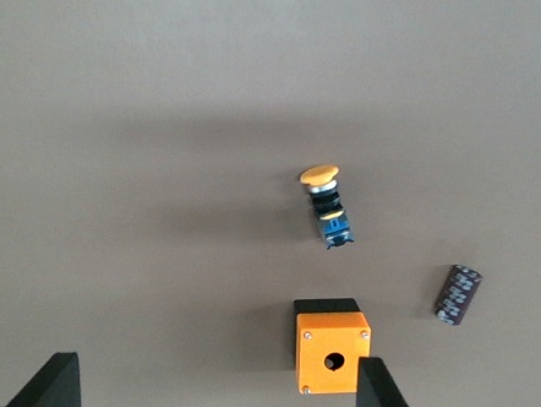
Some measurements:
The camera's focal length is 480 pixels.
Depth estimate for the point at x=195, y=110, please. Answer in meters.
0.470
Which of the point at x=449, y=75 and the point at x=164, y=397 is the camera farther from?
point at x=164, y=397
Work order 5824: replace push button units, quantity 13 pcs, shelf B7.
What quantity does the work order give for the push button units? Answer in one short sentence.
The work order gives a quantity of 13 pcs.
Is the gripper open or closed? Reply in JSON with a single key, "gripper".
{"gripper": "open"}
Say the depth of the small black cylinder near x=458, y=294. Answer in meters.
0.524
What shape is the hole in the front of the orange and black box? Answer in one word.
Round
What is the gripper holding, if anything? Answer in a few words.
Nothing, it's empty.
